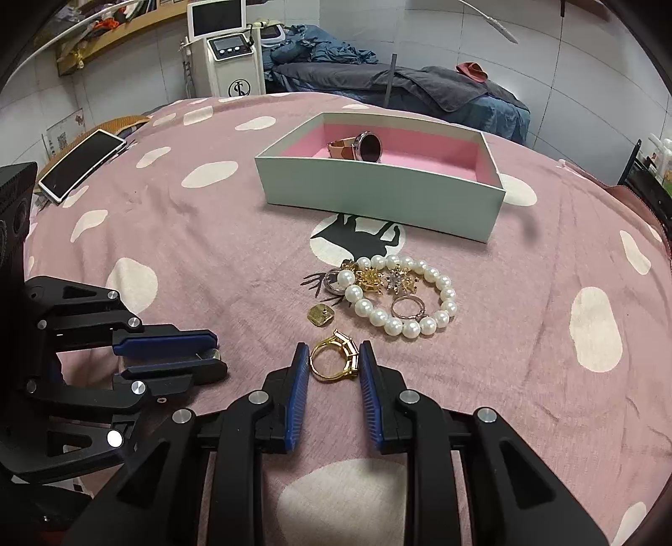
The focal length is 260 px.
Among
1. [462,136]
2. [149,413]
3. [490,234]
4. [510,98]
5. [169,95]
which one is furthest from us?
[169,95]

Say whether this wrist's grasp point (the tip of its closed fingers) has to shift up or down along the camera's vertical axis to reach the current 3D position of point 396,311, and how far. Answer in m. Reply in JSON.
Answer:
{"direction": "up", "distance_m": 0.021}

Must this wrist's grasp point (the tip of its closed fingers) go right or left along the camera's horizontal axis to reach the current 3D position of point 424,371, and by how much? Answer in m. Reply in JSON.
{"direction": "right", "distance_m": 0.043}

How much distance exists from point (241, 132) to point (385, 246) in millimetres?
332

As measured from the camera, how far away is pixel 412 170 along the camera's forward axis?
6.15 inches

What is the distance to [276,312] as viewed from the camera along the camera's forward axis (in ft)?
0.482

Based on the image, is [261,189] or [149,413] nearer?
[149,413]

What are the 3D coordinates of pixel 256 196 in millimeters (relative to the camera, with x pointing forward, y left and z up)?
(230, 76, 83)

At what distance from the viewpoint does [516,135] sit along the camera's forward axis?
2.296 feet

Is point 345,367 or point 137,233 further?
point 137,233

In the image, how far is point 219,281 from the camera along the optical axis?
162mm

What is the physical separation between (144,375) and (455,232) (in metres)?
0.217

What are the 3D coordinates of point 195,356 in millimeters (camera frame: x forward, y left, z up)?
(125, 78, -41)

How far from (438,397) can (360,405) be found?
0.122 feet

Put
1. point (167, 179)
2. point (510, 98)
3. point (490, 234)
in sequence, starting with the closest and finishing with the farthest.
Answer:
point (490, 234) < point (167, 179) < point (510, 98)

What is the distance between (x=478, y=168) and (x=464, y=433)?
26.6cm

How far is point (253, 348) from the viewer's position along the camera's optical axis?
13.1cm

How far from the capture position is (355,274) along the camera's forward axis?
14.8 centimetres

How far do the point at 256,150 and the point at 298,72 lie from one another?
4.649ft

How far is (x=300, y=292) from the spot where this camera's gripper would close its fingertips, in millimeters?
47

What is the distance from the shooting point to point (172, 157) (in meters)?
0.306

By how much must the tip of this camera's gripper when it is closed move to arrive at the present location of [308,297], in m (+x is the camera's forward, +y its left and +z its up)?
(0.025, 0.017, 0.028)

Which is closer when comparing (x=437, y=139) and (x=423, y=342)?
(x=423, y=342)

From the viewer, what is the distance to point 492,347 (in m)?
0.120

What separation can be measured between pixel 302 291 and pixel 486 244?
0.469ft

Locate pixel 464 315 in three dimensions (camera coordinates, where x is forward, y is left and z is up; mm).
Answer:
(136, -75, -19)

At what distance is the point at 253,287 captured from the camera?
6.32 inches
